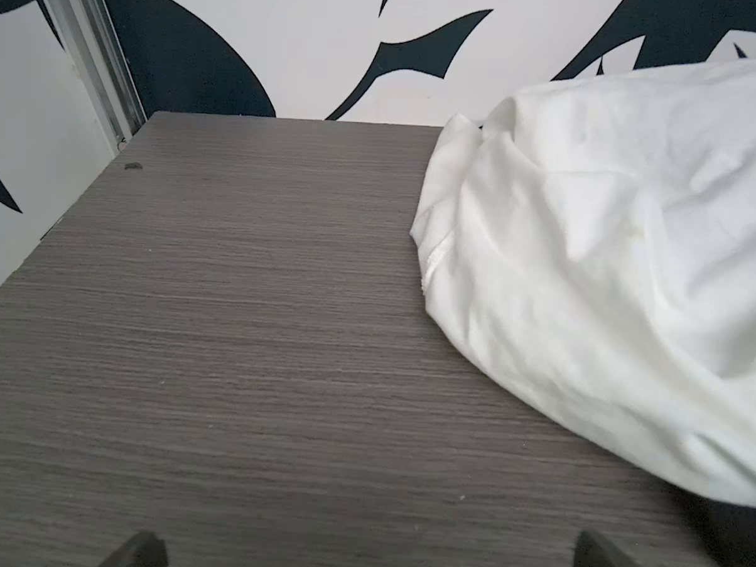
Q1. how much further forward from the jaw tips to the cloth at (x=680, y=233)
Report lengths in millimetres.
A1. approx. 118 mm

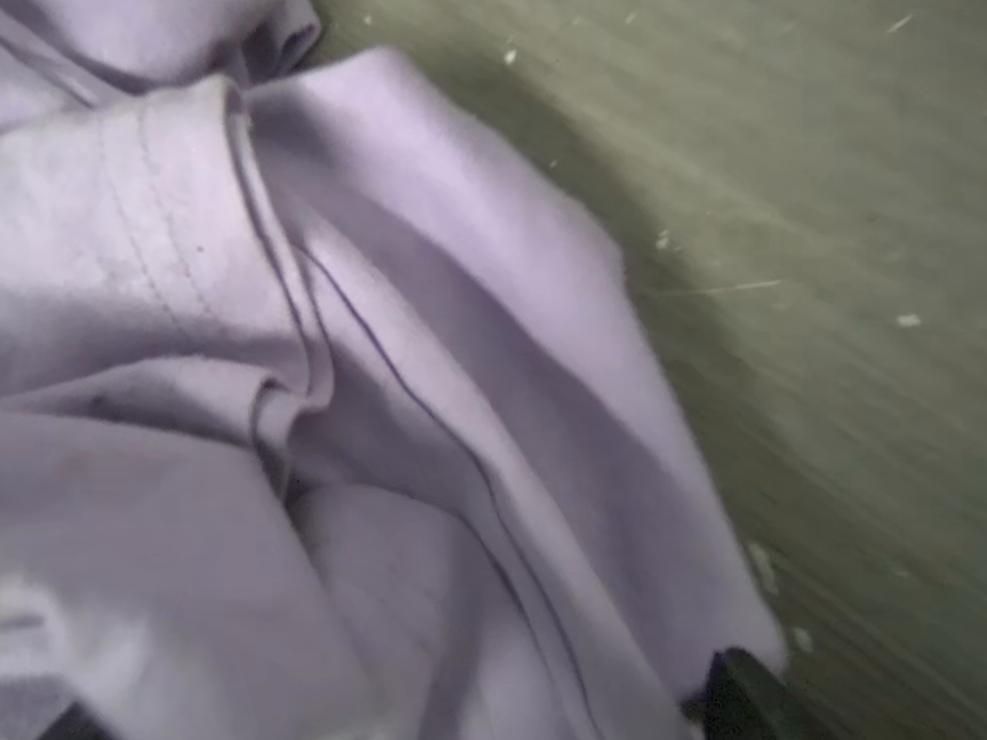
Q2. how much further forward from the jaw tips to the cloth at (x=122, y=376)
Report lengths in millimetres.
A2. approx. 25 mm

